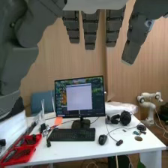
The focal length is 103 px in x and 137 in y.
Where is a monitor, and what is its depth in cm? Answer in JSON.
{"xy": [79, 97], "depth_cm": 108.9}
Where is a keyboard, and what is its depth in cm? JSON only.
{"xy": [72, 135], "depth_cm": 94.0}
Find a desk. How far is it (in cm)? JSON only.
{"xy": [112, 146], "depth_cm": 79.0}
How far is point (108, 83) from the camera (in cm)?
257.6
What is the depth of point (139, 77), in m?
2.596
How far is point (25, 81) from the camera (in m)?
2.669
